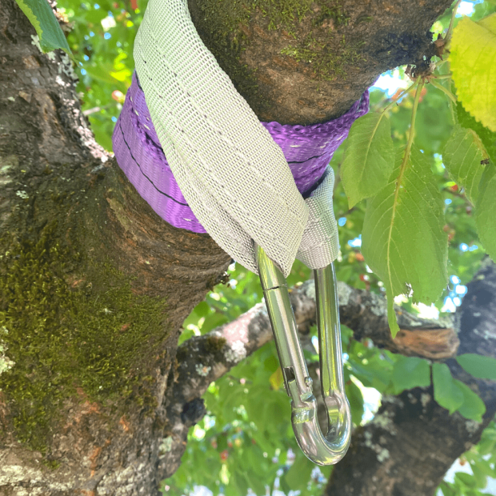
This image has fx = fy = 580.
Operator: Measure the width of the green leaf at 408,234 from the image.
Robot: approximately 4.5 centimeters
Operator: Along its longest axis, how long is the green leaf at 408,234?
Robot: approximately 10.0 centimeters
